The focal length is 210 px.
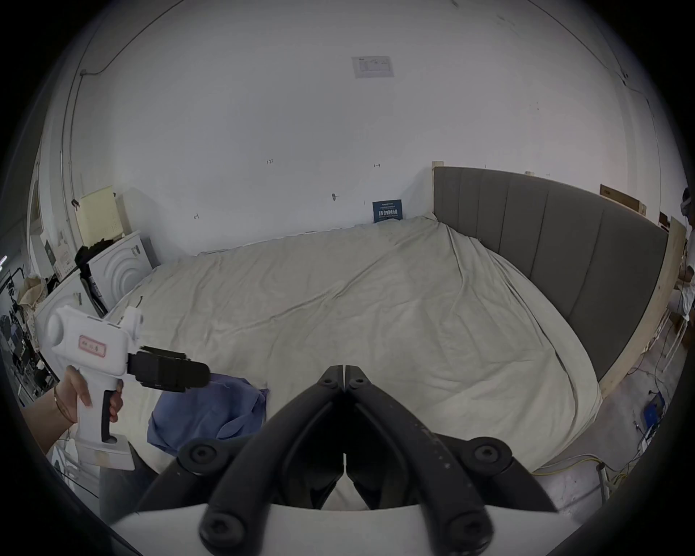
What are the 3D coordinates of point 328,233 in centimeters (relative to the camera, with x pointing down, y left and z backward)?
(-24.0, 10.1, -107.5)

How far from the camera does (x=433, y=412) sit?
0.834 feet

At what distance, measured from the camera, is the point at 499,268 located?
49.2 centimetres

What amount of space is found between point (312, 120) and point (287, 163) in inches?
11.52

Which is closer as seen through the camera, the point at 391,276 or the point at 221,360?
the point at 221,360

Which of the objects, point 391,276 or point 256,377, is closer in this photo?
point 256,377

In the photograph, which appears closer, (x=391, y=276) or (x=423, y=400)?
(x=423, y=400)

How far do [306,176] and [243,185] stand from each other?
407mm

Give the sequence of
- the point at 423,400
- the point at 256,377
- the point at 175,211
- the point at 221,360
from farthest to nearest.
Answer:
the point at 175,211 > the point at 221,360 > the point at 256,377 > the point at 423,400

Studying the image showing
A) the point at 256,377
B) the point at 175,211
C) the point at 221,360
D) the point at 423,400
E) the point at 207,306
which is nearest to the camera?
the point at 423,400

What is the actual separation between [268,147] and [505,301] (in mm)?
1302

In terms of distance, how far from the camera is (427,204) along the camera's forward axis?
3.808 feet

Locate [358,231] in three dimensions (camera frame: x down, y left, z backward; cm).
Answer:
(-24.1, -5.4, -103.0)

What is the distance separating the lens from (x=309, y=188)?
111.1 cm

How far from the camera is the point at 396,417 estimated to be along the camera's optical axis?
0.202 feet

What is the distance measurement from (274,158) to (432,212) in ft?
3.316

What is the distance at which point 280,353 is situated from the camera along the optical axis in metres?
0.404

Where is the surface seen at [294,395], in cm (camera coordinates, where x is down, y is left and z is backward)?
(20.6, 9.5, -31.7)

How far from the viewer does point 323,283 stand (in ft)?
2.014

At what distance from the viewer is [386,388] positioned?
31.0 cm

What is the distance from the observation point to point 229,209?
1139mm

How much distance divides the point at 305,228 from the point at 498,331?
1.130m

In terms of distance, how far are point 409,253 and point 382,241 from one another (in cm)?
16.7
